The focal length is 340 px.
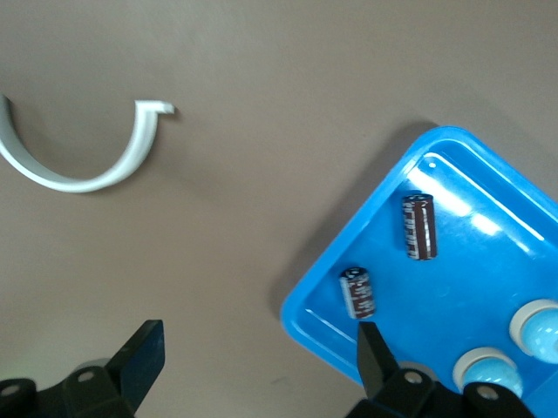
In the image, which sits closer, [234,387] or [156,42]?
[156,42]

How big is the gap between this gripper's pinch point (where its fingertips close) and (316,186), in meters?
0.21

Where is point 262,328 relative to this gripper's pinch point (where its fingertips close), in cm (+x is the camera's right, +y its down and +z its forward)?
(-1.1, 7.1, 22.2)

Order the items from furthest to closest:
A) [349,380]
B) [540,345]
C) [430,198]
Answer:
[349,380] > [540,345] > [430,198]

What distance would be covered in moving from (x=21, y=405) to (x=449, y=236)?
361 mm

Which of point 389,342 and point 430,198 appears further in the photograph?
point 389,342

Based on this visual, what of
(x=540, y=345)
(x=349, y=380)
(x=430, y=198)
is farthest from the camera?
(x=349, y=380)

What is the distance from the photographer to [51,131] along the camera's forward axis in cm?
34.4

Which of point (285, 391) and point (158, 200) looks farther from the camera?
point (285, 391)

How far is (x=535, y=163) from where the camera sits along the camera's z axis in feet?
1.10

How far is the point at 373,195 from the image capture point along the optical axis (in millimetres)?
315

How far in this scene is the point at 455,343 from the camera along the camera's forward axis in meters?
0.38

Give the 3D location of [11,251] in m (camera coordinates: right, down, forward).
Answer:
(-0.302, 0.043, 0.375)

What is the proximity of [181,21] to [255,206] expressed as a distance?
191 millimetres

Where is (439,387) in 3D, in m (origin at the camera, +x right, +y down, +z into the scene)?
(0.051, 0.056, 0.107)

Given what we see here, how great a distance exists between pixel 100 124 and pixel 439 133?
328 mm

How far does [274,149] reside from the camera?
1.117 feet

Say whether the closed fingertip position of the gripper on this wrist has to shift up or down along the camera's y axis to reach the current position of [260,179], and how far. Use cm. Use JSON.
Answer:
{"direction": "up", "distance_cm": 9.6}

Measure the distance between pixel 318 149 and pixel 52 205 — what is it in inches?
11.43

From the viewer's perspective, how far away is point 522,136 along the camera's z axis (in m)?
0.33

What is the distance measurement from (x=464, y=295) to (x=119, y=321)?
39.0cm

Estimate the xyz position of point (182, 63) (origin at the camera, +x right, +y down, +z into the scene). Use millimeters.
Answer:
(-96, -145, 325)

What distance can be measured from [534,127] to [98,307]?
1.647ft

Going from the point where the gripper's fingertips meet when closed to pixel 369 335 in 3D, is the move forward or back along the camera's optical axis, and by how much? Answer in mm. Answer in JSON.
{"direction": "back", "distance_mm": 29}

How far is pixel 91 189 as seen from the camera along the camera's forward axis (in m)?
0.33

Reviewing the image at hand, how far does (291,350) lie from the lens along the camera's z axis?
39.1cm

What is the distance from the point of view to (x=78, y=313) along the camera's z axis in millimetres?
390
